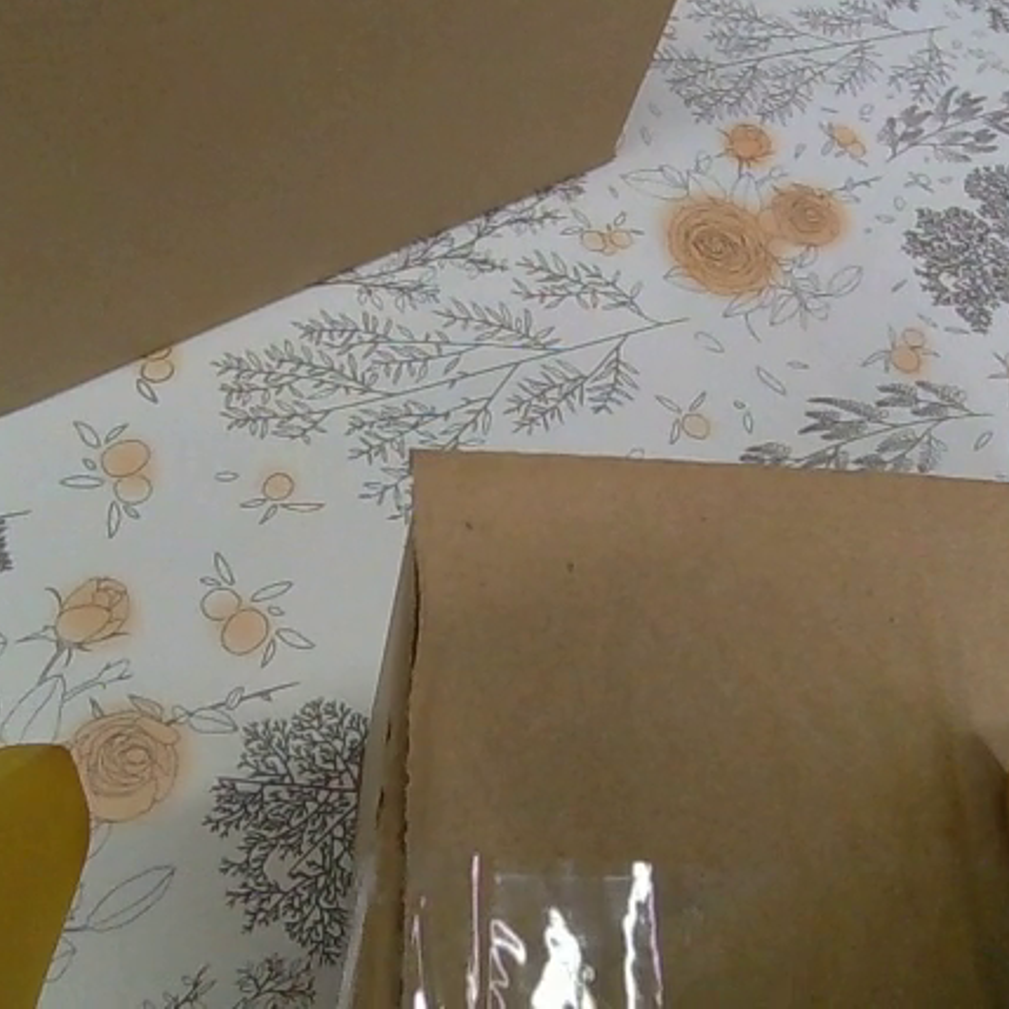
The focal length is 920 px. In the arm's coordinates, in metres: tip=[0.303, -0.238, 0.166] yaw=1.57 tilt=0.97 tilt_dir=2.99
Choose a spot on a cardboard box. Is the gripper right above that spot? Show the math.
Cardboard box: at (97, 116)
Where the gripper would land: (538, 781)
Error right in the image: about -0.080 m
Error up in the image: about 0.137 m
Image right, in the arm's axes = (cos(yaw), sin(yaw)) = (cos(1.57), sin(1.57)) = (0.001, 1.000)
Image up, in the arm's axes = (-sin(yaw), cos(yaw)) = (-1.000, 0.001)
Move = error right * image right + error up * image up = -0.080 * (0.001, 1.000) + 0.137 * (-1.000, 0.001) = (-0.137, -0.080) m
Target = tip + move = (0.303, -0.238) + (-0.137, -0.080) = (0.166, -0.318) m
Length of the move = sqrt((-0.137)^2 + (-0.080)^2) = 0.159 m
Lined up (within 0.02 m)? 0.159 >= 0.02, so no
